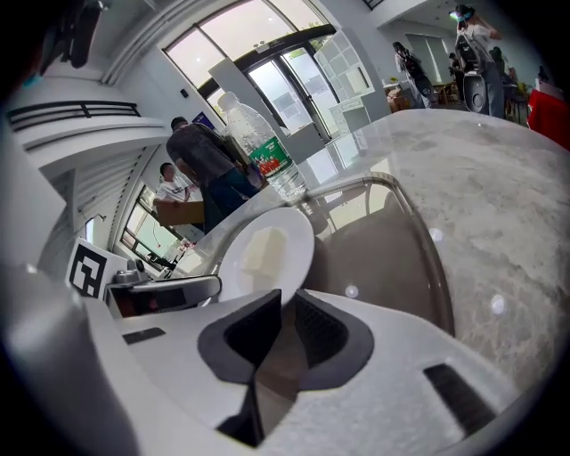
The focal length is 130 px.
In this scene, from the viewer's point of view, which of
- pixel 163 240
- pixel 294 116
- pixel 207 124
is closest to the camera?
pixel 207 124

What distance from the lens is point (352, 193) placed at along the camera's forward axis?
0.19m

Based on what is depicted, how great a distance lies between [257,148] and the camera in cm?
20.6

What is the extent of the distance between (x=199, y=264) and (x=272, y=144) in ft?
1.23

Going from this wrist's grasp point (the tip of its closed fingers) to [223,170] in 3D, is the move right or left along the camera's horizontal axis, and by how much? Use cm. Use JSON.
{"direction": "left", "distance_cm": 56.4}

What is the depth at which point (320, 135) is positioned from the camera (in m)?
1.40

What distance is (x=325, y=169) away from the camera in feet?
0.95

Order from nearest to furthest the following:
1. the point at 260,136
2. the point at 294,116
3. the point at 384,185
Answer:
the point at 384,185 → the point at 260,136 → the point at 294,116

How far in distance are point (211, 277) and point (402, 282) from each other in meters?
0.20

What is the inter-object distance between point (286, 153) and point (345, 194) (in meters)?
0.12

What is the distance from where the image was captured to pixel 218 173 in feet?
3.62

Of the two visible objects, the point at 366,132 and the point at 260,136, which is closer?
the point at 260,136

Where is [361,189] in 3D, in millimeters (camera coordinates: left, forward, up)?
(-112, 183, 51)

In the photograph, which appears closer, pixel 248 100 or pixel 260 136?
pixel 260 136

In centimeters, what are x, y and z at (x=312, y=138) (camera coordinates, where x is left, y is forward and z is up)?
(-30.0, 138.7, 97.9)

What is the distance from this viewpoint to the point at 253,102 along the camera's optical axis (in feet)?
3.63

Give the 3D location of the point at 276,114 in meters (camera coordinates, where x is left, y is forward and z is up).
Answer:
(0.211, 2.468, 2.387)

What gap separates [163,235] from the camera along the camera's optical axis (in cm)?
337.5

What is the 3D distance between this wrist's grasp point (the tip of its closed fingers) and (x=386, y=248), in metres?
0.11

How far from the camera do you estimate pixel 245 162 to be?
2.36m

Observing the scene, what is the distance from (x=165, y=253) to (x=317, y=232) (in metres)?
4.60

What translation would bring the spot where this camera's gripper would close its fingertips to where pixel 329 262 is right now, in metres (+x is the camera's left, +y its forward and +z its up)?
(-0.054, 0.032, 0.011)

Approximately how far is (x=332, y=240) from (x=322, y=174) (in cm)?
18.3

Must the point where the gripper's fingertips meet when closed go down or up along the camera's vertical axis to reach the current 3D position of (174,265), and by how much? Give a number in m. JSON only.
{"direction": "down", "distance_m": 0.838}

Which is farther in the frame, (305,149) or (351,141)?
(305,149)

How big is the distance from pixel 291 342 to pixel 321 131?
11.798ft

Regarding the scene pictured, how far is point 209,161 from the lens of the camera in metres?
1.03
